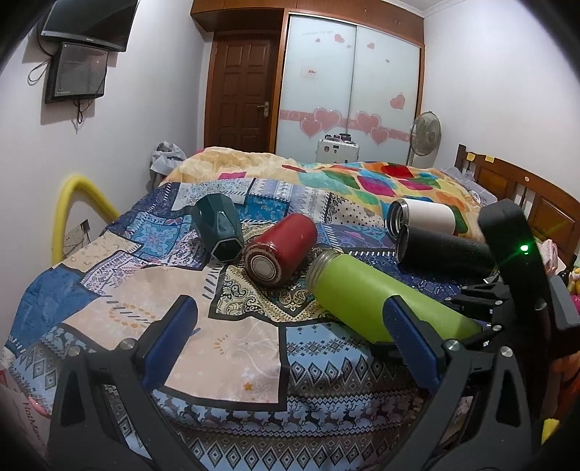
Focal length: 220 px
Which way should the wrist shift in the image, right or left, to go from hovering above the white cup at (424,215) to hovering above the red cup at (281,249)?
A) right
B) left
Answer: B
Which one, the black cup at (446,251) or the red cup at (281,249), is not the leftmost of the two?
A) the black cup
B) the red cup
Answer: A
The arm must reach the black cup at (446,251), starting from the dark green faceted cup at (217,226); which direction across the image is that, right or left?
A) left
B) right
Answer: B
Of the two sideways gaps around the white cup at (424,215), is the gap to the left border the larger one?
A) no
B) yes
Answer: B
